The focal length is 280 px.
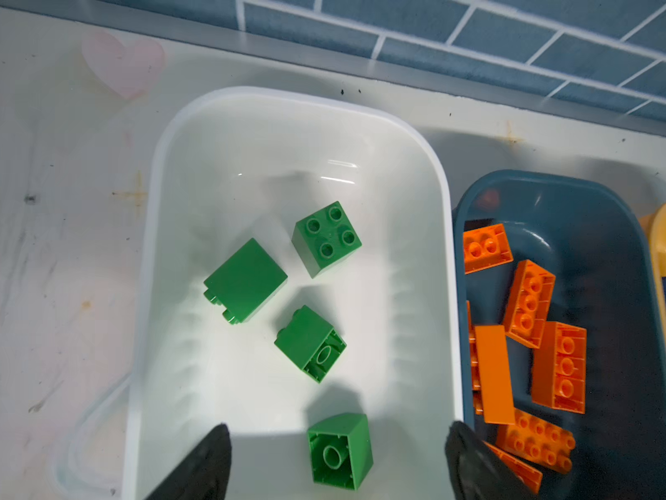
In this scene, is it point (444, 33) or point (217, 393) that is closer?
point (217, 393)

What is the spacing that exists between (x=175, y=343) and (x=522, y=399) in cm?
27.0

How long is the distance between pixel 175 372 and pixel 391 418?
14.8 cm

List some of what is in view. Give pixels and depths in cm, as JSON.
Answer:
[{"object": "white tub", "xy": [380, 173], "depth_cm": 20.8}, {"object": "teal tub", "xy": [597, 242], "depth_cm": 22.5}]

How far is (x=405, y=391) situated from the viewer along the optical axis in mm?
193

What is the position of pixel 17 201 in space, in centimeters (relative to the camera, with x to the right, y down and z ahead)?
(-20.1, -2.9, 18.5)

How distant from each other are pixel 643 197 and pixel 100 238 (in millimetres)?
517

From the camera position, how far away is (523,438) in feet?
0.690

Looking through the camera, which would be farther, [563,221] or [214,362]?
[563,221]

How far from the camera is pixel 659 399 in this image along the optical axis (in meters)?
0.183

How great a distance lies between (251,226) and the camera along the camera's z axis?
0.206 m

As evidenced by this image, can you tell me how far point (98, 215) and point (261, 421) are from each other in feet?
0.557

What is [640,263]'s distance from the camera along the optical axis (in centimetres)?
20.2

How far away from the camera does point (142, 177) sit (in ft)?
0.668

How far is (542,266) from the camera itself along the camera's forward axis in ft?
0.834

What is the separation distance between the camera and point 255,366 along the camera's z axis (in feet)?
0.621

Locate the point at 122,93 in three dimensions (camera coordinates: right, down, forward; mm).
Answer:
(-151, -104, 212)

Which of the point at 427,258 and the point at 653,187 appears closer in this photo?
the point at 427,258
